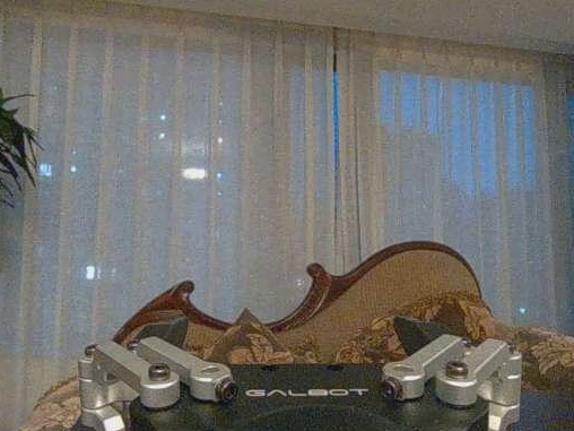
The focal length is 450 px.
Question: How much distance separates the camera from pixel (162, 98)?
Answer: 2512 mm

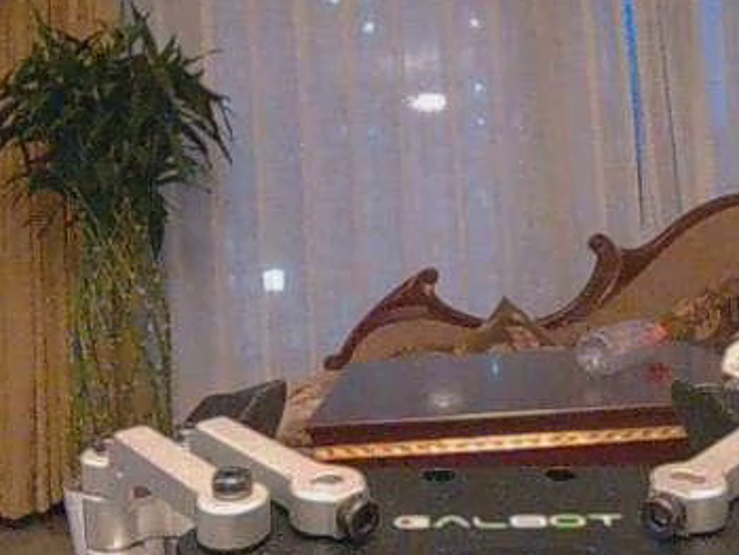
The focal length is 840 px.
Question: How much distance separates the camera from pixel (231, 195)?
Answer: 3394 mm

